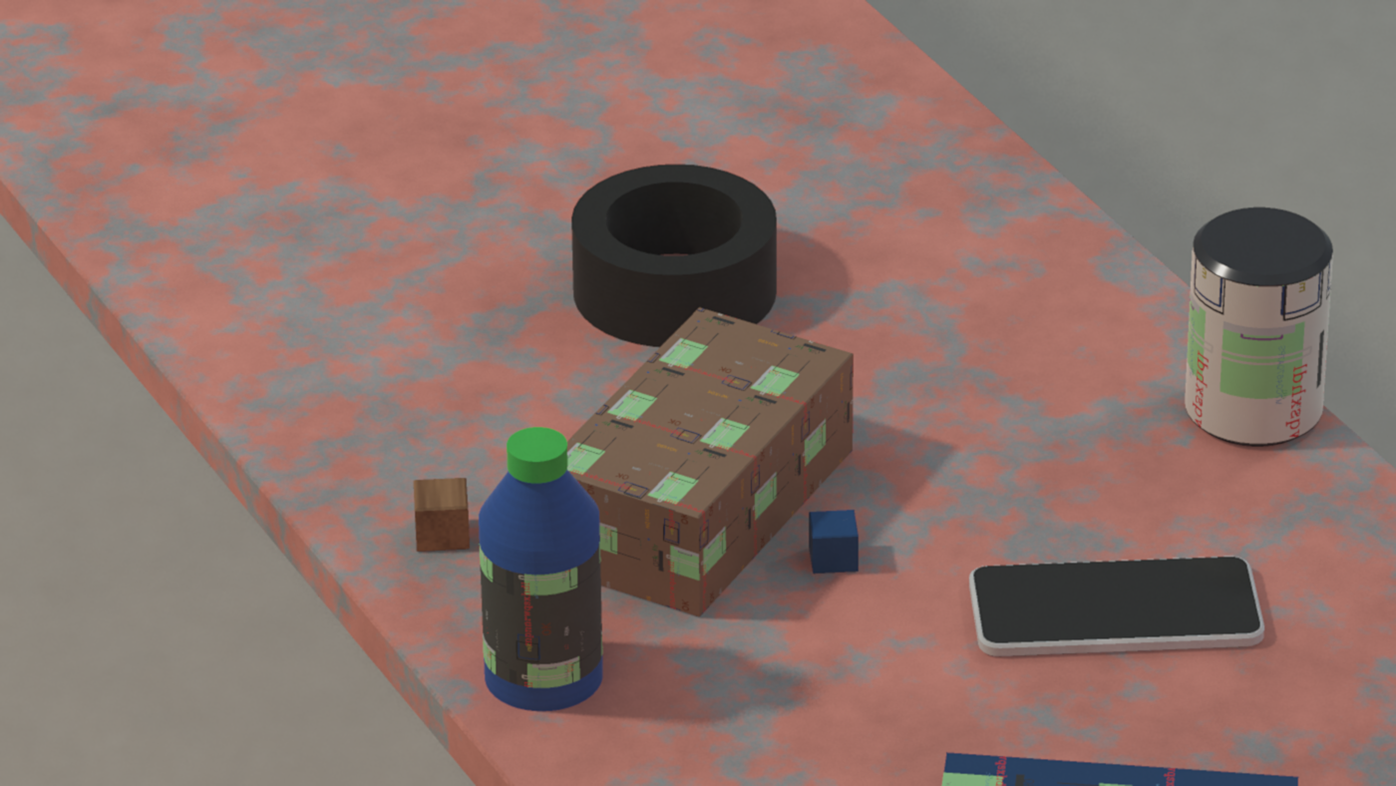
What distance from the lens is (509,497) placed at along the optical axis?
2798mm

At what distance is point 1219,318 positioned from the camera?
2996 mm

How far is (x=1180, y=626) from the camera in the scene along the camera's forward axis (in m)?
2.891

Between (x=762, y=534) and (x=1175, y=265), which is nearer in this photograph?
(x=762, y=534)

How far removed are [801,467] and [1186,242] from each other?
5.146ft

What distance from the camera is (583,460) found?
292.0 centimetres

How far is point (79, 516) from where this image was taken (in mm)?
4208

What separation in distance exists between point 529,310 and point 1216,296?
0.400 meters

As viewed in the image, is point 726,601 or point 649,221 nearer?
point 726,601

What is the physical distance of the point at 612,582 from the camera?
2.931 m

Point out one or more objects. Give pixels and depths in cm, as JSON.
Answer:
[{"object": "bottle", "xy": [540, 580], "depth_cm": 280.4}, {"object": "cube", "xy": [441, 514], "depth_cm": 295.0}]

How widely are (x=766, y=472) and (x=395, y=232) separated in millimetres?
371

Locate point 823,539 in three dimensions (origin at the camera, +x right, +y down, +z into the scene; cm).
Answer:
(6.5, 7.5, 293.2)

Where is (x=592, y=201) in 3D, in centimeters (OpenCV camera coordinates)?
(-5.8, -10.6, 315.3)

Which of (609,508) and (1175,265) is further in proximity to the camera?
(1175,265)

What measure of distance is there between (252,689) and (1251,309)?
1239mm

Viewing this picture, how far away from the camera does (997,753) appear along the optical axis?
281.9cm

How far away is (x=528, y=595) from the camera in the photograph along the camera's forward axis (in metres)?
2.810
